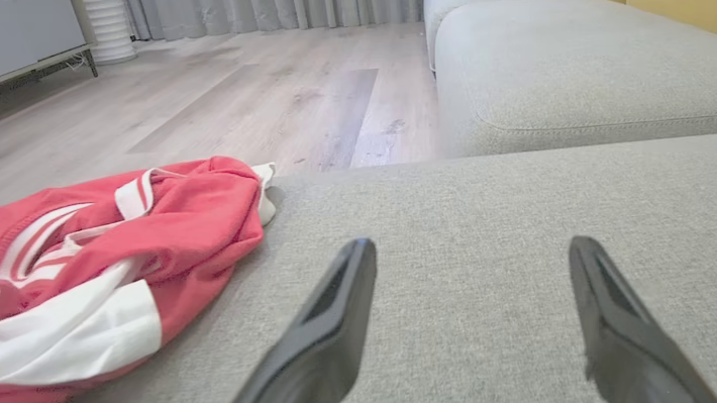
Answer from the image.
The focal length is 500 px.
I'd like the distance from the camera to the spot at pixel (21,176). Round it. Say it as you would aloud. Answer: one hundred sixty-six centimetres
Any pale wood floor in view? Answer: yes
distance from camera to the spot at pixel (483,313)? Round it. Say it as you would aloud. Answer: twenty-three centimetres
